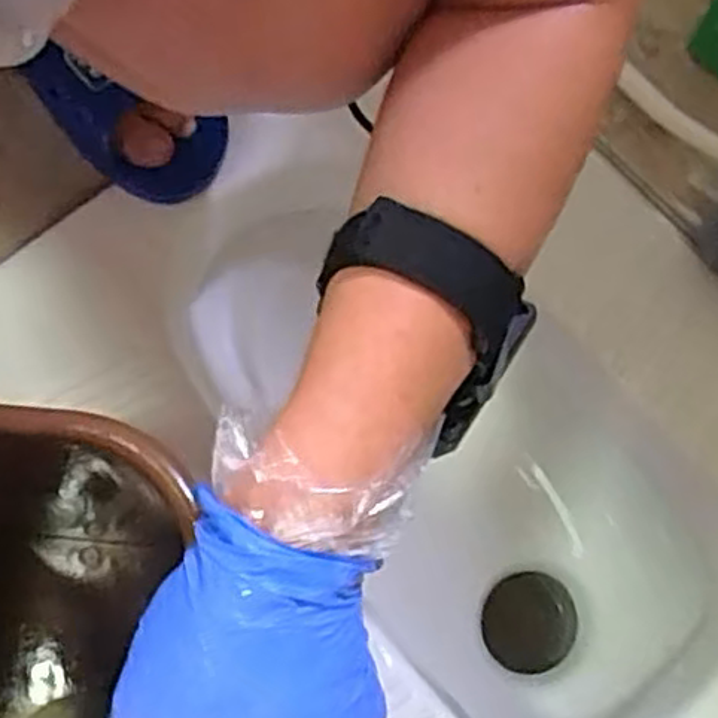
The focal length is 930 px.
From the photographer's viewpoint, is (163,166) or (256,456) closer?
(256,456)

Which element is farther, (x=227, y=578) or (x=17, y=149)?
(x=17, y=149)

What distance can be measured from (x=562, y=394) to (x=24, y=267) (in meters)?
0.354

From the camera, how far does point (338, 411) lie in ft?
0.931

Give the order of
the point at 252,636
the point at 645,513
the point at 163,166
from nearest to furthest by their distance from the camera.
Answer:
the point at 252,636, the point at 163,166, the point at 645,513

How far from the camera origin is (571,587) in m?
0.732

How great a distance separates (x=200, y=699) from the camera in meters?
0.268

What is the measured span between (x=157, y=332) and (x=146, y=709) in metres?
0.349

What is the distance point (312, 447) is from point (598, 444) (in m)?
0.455

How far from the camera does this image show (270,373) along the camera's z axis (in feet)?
2.278

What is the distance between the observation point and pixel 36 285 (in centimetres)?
57.9

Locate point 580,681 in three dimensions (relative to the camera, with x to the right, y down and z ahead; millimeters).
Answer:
(178, 260, 755)

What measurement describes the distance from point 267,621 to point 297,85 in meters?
0.185

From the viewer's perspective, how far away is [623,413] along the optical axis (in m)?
0.597

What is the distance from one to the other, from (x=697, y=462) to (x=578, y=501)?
0.505 feet

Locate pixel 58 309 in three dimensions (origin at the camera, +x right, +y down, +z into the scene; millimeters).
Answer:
(-188, -31, 580)

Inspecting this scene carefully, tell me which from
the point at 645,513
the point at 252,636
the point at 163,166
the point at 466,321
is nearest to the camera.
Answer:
the point at 252,636

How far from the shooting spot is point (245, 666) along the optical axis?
269 mm

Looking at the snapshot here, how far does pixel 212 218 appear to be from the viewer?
0.613 m

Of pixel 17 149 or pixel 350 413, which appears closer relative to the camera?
pixel 350 413

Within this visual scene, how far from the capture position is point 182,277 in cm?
60.7

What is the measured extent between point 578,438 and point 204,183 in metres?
0.330

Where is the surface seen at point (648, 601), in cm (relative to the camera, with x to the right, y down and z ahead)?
(21.8, 18.2, 70.7)
